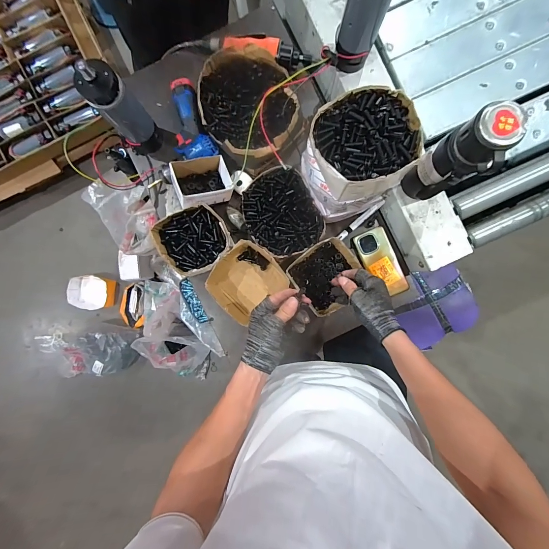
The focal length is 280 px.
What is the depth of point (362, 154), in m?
0.44
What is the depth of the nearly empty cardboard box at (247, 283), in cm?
64.4
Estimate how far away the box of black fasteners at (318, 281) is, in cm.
63.0
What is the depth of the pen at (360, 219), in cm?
65.5
